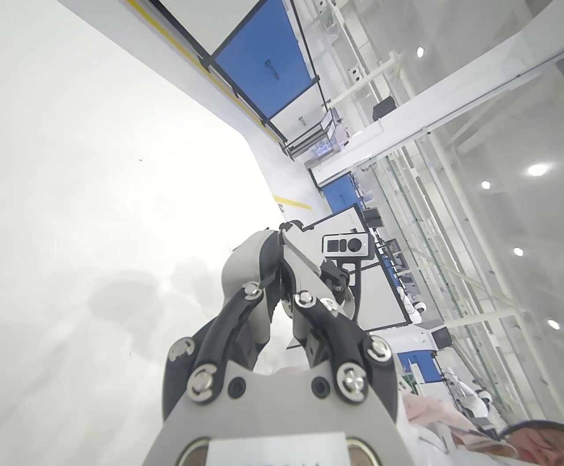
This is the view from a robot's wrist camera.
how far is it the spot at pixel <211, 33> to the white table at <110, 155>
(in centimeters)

~167.9cm.

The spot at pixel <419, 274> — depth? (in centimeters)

~392.5cm.

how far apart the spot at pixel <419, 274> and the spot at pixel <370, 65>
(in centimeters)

~391.9cm.

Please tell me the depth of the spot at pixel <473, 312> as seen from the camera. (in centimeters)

~362.7cm.

